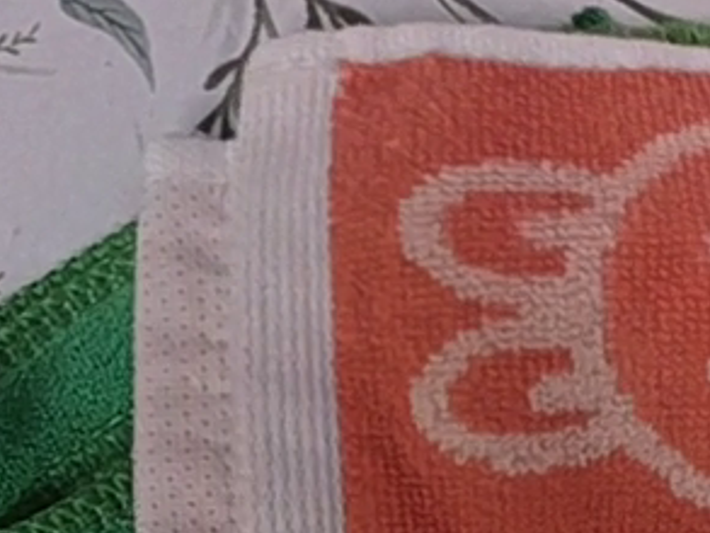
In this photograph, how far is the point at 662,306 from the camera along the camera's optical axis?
0.295 feet

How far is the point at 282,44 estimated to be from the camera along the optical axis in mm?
113

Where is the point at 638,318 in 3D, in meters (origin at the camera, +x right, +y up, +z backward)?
(0.032, -0.005, -0.090)

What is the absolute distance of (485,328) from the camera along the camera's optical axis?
94 mm

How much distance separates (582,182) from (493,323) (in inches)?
0.79

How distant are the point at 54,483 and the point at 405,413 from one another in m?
0.056

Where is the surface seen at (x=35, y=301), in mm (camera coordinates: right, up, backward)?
(-48, -4, -119)

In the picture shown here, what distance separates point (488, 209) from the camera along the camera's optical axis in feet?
0.316

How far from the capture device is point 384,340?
0.097 m

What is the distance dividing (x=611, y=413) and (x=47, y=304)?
0.079m

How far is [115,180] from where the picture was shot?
12.3 centimetres

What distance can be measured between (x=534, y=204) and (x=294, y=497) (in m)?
0.045

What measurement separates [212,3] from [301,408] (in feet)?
0.211

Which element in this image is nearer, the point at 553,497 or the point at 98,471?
the point at 553,497

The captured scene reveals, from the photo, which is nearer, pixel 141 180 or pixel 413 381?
pixel 413 381

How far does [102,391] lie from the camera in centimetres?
11.6

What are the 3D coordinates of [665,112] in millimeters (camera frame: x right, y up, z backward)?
(39, 20, -99)

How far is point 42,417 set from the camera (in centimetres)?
11.3

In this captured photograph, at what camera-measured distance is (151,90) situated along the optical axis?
12.3 centimetres
